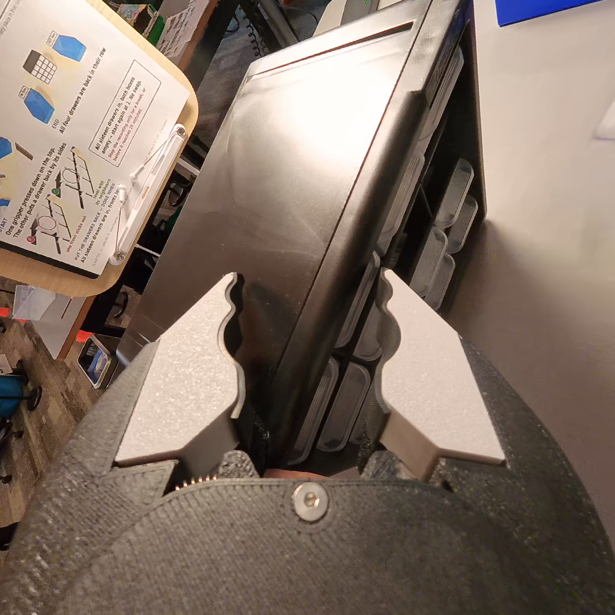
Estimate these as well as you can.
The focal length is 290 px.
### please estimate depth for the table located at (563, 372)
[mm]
239

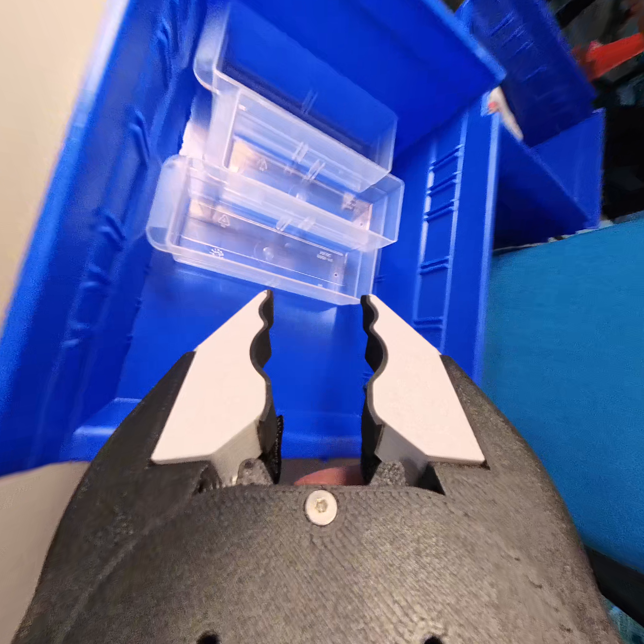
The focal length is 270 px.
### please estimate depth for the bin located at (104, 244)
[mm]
113

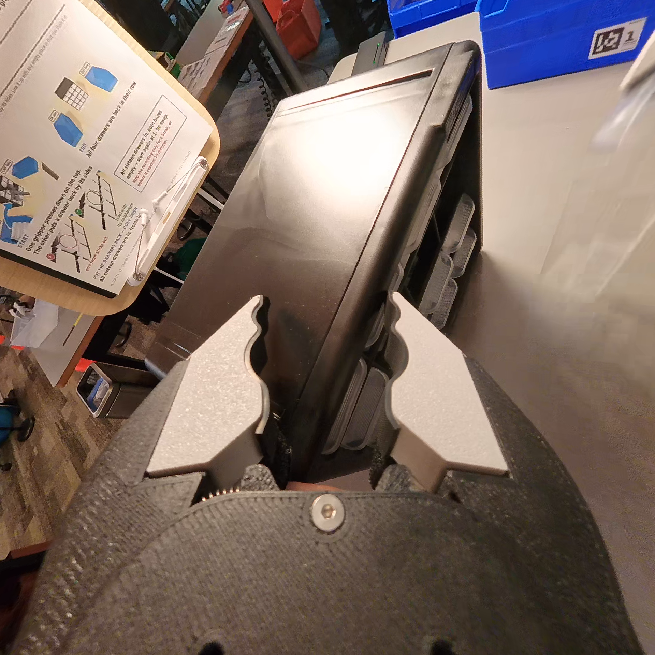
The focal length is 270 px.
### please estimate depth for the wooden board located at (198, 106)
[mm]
402

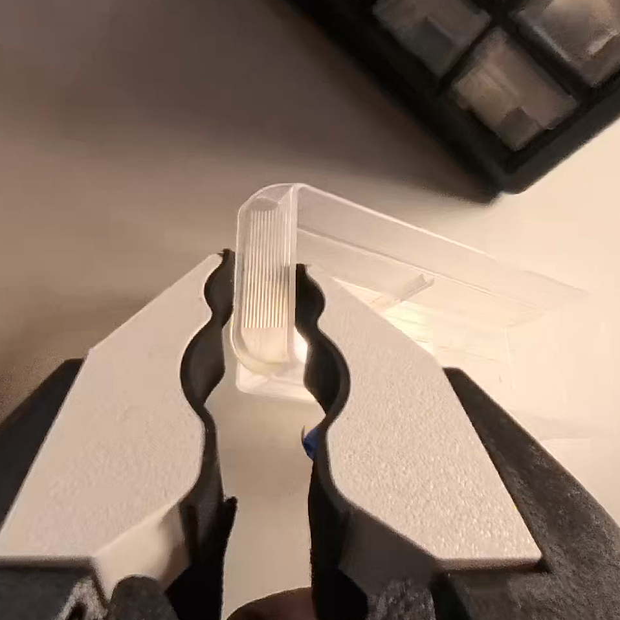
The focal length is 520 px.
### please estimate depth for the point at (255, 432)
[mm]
189

